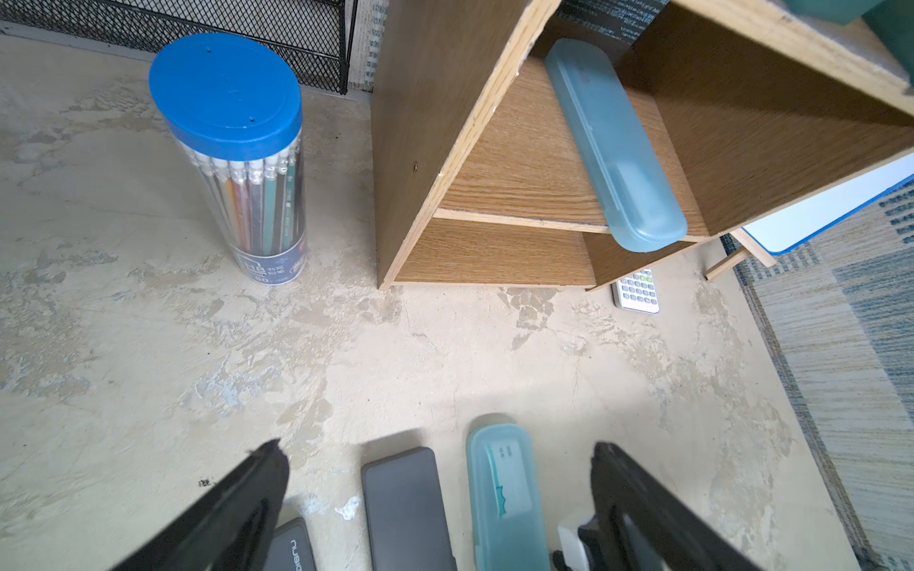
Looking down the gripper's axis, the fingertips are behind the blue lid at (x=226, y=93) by 12 centimeters.
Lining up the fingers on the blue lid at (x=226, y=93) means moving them 11 centimeters left and 9 centimeters up.
